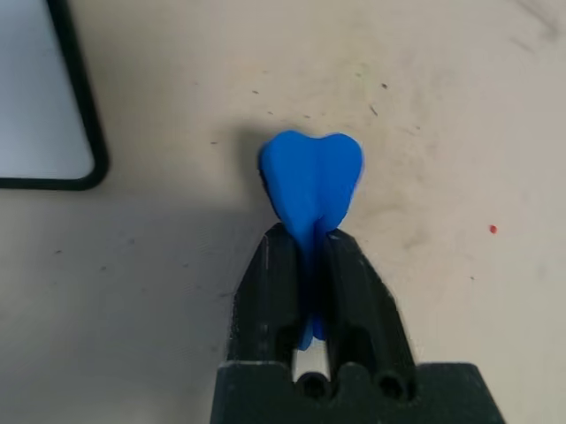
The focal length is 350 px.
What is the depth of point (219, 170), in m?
0.114
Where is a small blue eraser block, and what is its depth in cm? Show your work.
Pixel: (311, 180)
Opposite edges: (276, 212), (362, 168)
Size in the image = sqrt((362 - 276)^2 + (212 - 168)^2) = 97 px
Actual size: about 3.3 cm
Depth = focal length * actual size / size in the image = 350 * 3.3 / 97 = 11.9 cm
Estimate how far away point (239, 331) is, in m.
0.075
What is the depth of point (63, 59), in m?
0.109
